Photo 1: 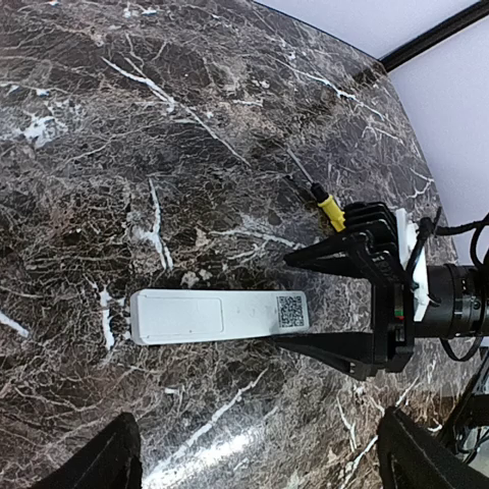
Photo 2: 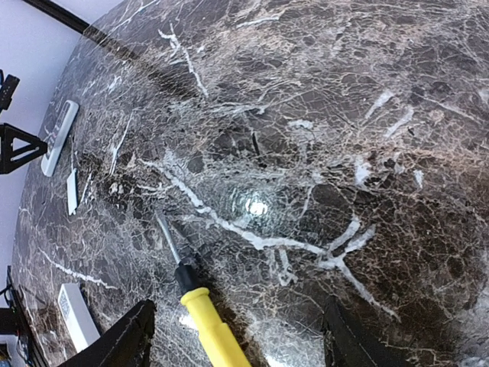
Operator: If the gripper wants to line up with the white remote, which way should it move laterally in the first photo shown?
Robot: left
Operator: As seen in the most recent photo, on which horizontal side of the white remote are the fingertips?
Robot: right
